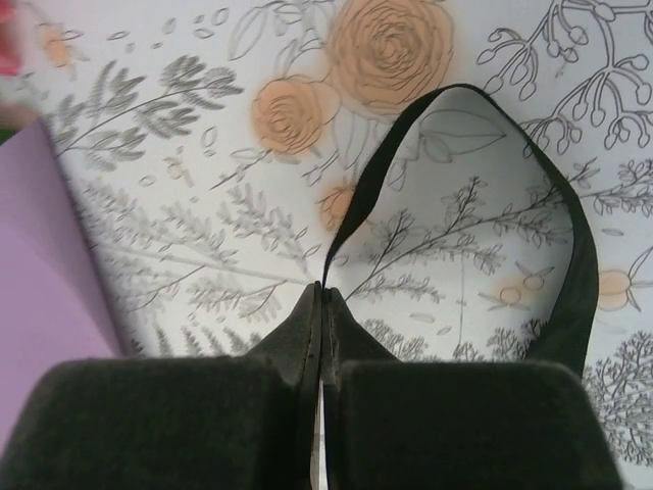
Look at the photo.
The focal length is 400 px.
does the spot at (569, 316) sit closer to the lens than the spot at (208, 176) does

yes

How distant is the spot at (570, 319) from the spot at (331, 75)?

about 11.7 cm

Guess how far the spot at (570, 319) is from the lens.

about 13.8 cm

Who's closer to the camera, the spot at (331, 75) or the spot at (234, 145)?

the spot at (331, 75)

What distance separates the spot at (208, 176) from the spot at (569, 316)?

about 14.5 cm

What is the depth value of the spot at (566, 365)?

about 14.4 cm

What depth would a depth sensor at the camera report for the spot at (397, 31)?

about 12.2 cm

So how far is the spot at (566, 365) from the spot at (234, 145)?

about 14.8 cm

